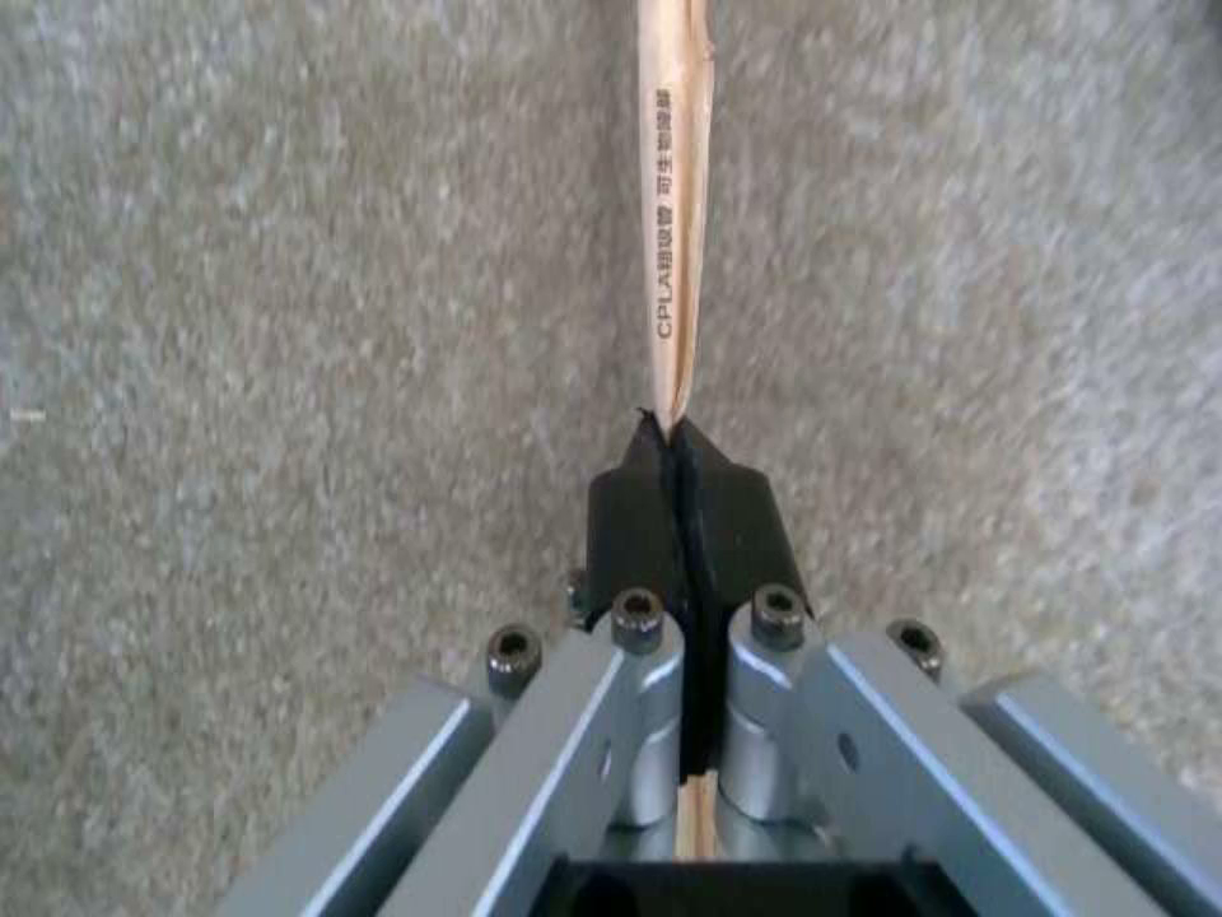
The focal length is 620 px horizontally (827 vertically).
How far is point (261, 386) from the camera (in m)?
0.14
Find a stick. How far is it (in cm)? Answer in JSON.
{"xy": [674, 190], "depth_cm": 12.5}
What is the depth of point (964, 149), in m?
0.15
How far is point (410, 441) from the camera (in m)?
0.14
